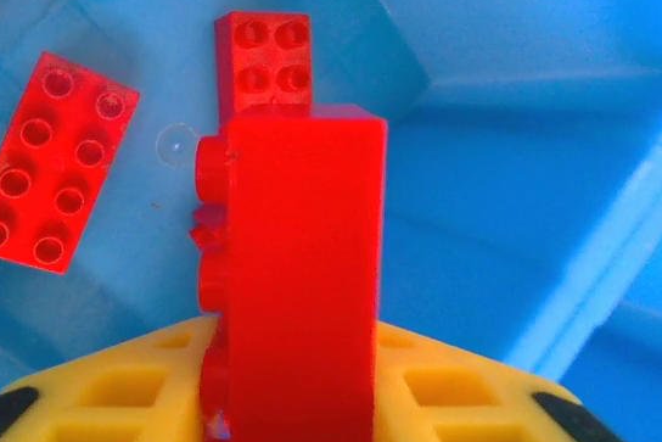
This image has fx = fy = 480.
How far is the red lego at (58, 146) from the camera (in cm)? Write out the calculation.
True size ≈ 6.2 cm
Edge pixels: (10, 259), (90, 72)
Apparent size = √((90 − 10)² + (259 − 72)²) = 203 px
Distance = focal length × true size ÷ apparent size = 480 × 6.2 ÷ 203 = 14.7 cm
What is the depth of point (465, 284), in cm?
13.3
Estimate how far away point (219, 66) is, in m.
0.182
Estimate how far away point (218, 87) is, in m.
0.185
